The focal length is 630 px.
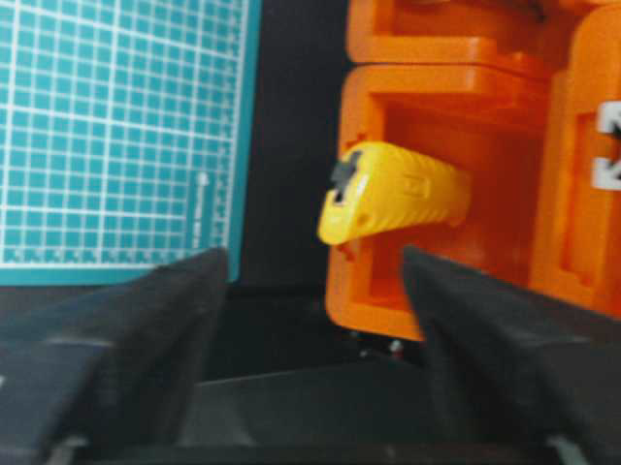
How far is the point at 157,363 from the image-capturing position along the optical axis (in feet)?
0.40

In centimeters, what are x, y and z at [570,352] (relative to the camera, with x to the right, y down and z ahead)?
(3.5, 1.5, 8.3)

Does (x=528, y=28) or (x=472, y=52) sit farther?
(x=528, y=28)

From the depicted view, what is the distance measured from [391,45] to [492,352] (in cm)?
17.8

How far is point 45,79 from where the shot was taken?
30.6cm

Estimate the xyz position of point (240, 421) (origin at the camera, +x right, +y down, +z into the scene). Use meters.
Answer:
(-0.042, 0.114, 0.398)

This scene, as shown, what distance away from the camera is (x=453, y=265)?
13.2 centimetres

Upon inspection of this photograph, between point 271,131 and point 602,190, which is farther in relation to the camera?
point 271,131

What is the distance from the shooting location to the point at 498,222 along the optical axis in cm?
35.0

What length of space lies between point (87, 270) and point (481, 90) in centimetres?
22.1

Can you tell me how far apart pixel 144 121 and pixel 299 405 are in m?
0.21

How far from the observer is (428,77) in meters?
0.24

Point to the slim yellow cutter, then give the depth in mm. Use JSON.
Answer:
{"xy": [392, 200], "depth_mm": 237}

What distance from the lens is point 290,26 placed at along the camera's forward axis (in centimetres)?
39.2

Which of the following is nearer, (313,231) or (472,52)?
(472,52)

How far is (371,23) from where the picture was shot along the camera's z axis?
249mm

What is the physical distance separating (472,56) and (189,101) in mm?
178

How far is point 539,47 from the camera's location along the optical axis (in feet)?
1.14
